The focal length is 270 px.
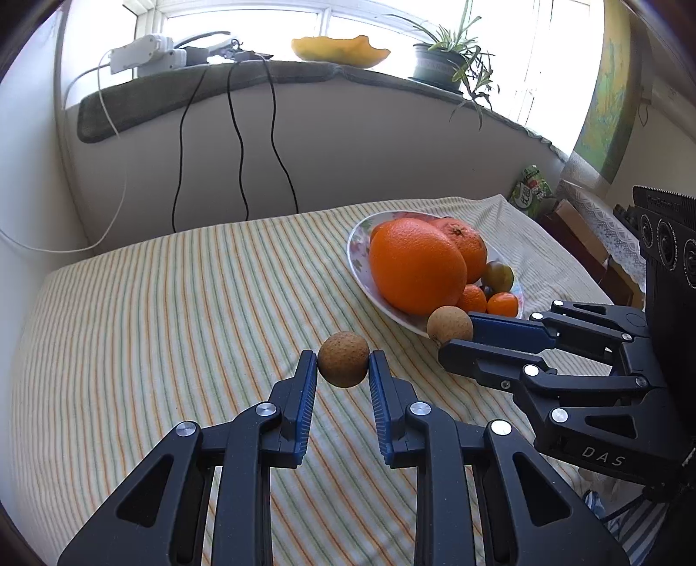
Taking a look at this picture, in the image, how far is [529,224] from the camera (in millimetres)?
410

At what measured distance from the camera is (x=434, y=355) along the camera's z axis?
0.200 metres

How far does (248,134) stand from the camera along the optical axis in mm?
342

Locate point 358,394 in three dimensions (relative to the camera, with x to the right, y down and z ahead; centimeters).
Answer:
(1.0, 7.1, 16.9)

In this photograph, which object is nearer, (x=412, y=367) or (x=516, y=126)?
(x=412, y=367)

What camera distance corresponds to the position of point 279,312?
20.9cm

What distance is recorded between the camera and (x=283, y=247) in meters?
0.265

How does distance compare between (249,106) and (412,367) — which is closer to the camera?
(412,367)

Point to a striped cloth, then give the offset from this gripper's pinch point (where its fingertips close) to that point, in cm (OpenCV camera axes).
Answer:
(174, 305), offset (-14.3, -2.1, 6.4)

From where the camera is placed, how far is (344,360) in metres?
0.114

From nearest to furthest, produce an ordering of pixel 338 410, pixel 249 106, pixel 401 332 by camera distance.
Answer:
pixel 338 410 → pixel 401 332 → pixel 249 106

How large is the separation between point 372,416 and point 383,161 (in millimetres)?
492

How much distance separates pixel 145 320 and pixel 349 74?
455 mm

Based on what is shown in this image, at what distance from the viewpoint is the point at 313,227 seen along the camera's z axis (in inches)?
11.76

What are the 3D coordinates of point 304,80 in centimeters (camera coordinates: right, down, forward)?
(-6.0, -32.8, 32.3)

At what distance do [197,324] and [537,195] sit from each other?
0.964 metres

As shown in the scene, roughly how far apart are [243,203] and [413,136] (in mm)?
370

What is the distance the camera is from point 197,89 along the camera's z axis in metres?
0.257
